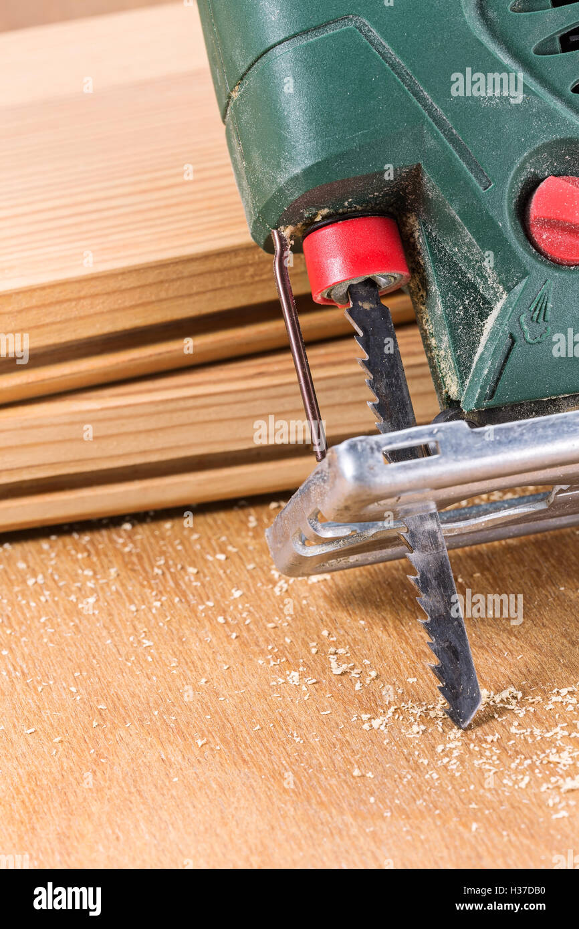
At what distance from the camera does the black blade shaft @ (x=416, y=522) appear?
The depth is 0.230 m.
